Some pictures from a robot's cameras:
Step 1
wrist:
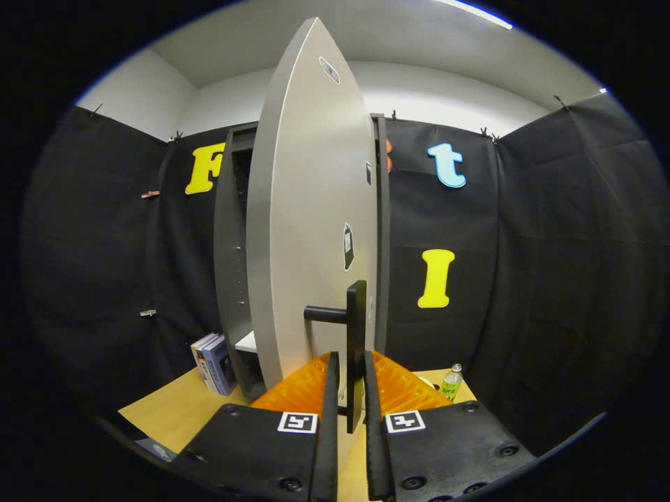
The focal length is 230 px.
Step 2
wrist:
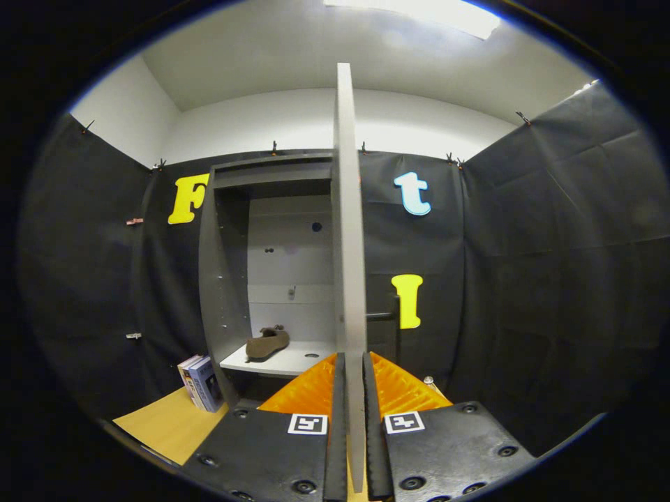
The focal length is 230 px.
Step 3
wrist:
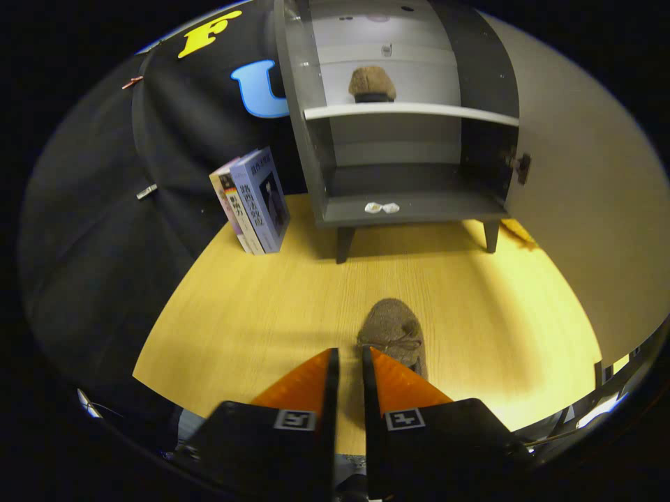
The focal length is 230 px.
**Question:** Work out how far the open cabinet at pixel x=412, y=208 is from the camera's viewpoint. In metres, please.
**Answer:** About 0.364 m.

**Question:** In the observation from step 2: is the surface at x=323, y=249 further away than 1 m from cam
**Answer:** No.

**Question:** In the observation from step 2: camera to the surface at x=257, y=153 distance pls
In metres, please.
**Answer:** About 1.125 m.

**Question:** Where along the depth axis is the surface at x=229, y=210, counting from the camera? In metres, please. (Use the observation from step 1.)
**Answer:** About 0.529 m.

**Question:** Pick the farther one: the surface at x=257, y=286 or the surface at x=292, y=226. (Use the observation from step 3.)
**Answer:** The surface at x=292, y=226.

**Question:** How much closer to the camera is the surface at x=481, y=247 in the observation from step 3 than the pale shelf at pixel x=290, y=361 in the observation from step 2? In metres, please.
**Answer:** 0.138 m.

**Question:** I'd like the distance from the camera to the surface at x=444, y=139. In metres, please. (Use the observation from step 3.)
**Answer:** About 0.499 m.

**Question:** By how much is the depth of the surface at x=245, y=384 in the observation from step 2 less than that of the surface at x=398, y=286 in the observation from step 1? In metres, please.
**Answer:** 0.380 m.

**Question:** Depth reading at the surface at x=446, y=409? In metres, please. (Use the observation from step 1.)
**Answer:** About 0.058 m.

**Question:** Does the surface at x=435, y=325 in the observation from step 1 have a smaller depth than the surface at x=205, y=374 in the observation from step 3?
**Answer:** No.

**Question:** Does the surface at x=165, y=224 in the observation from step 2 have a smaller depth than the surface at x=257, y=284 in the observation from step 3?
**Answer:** No.

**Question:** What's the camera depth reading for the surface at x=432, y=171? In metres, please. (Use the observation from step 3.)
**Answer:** About 0.501 m.

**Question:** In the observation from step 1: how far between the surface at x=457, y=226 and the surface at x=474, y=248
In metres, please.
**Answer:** About 0.150 m.

